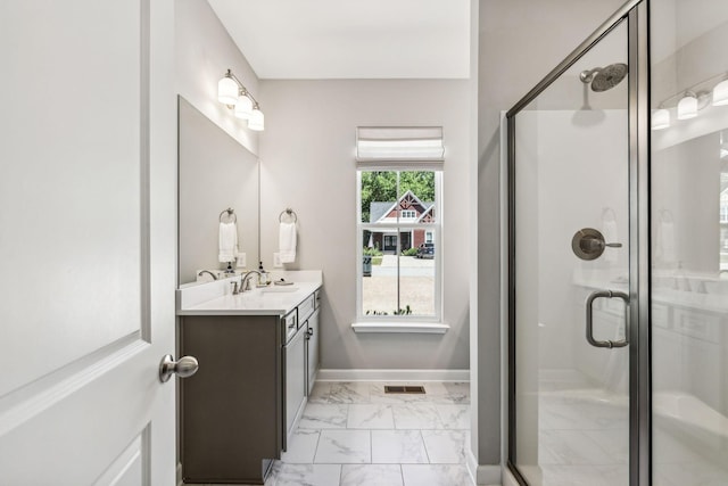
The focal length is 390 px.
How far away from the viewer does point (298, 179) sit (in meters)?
3.45

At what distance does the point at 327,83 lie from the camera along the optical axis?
135 inches

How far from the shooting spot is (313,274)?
3.43 metres

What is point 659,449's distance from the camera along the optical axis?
104 cm

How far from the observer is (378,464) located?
213cm

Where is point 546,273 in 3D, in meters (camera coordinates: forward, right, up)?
(1.58, 0.74, -0.12)

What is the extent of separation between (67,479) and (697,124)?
59.4 inches

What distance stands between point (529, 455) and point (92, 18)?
2.02 metres

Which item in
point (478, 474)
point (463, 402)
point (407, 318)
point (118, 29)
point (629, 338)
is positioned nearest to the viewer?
point (118, 29)

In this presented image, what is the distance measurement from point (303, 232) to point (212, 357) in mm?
1640

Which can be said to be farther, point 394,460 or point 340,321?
point 340,321

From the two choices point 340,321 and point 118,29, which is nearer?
point 118,29

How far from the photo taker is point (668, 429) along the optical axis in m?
1.03

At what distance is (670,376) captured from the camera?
1.04m

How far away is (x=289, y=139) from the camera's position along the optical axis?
3.45 m

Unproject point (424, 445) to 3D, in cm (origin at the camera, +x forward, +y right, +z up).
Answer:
(233, 36, -121)

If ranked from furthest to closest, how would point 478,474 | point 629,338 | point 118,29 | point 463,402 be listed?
point 463,402
point 478,474
point 629,338
point 118,29

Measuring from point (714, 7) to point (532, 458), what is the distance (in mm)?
1663

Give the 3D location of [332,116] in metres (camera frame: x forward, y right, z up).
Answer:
(3.44, -0.28, 1.11)

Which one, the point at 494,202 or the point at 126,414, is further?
the point at 494,202

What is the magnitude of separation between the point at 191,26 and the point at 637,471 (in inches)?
107

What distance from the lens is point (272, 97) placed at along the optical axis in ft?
11.3

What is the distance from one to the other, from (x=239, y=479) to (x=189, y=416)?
1.33 feet
